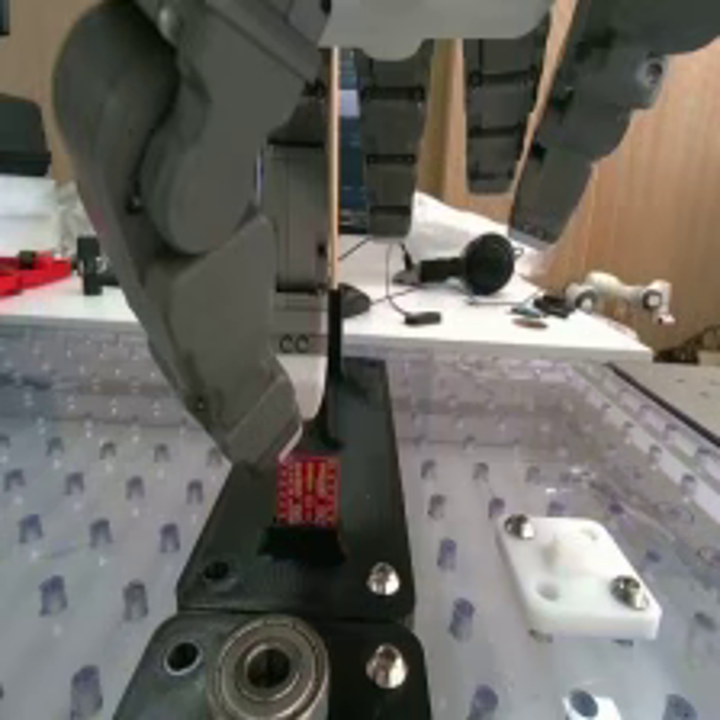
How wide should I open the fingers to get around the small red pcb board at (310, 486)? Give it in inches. Approximately 0.8 in.
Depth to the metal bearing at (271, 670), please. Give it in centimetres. I'd estimate 9.2 cm.
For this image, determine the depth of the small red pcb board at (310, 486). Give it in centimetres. Its depth is about 14.3 cm.
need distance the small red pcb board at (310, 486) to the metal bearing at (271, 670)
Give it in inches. Around 2.1 in, point to point.
